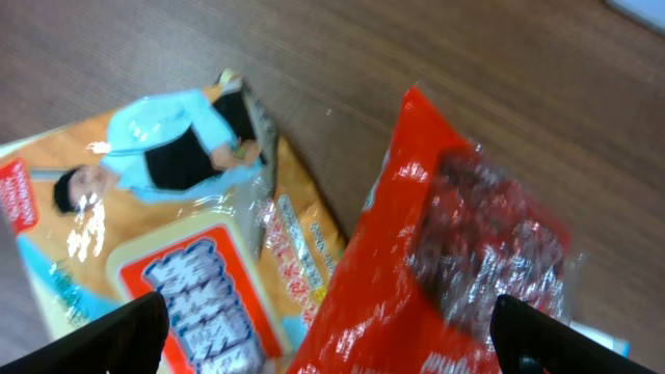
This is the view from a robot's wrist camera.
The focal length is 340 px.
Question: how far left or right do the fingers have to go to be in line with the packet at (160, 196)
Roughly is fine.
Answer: left: 6 cm

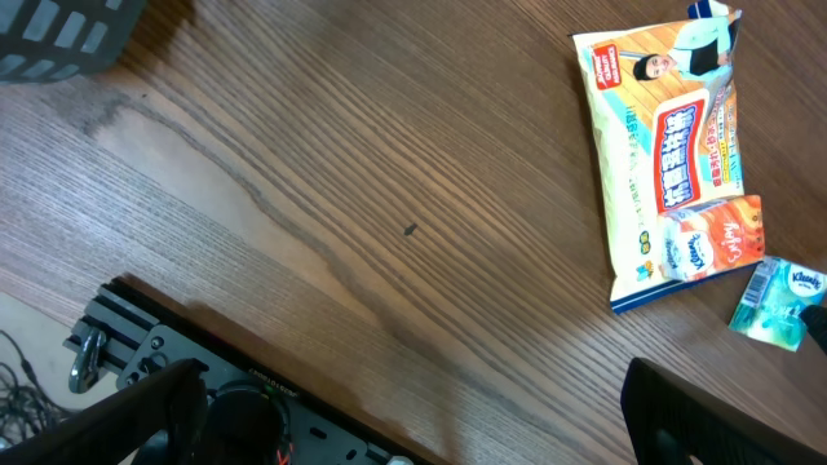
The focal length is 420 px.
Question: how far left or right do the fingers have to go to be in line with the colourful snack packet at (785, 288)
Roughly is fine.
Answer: right: 32 cm

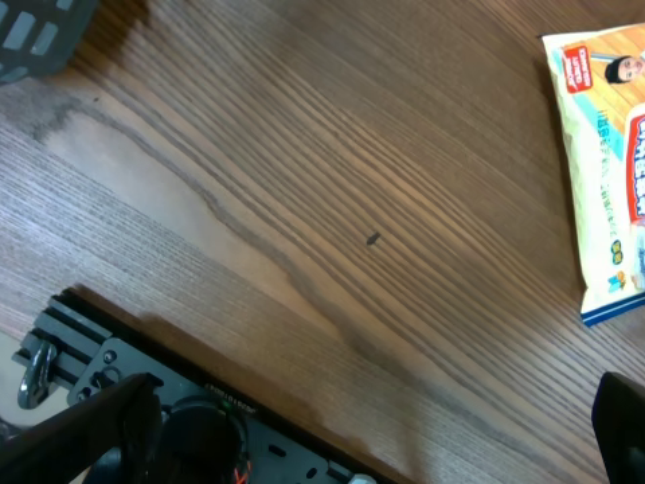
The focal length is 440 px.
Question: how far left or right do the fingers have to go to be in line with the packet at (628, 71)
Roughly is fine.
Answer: right: 17 cm

